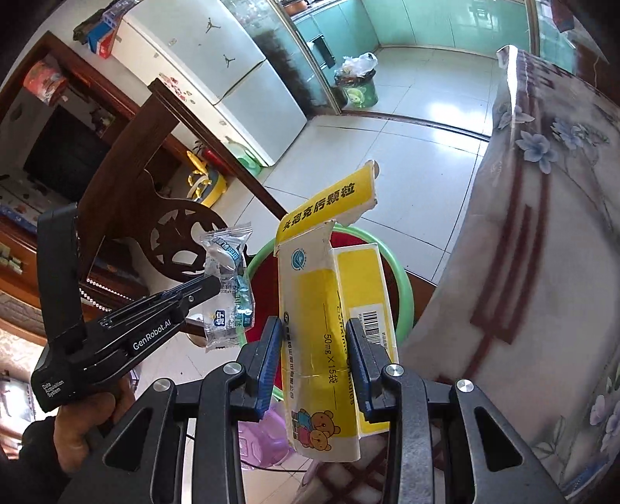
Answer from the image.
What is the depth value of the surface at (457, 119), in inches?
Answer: 40.6 in
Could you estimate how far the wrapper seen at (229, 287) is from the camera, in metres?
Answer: 0.204 m
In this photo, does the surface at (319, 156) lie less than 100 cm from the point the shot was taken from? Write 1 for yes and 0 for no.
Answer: 0
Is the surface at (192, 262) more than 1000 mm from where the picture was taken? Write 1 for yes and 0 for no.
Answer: 0
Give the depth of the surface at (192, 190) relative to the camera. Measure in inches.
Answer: 62.4 in
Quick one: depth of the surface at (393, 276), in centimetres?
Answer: 26.1 cm
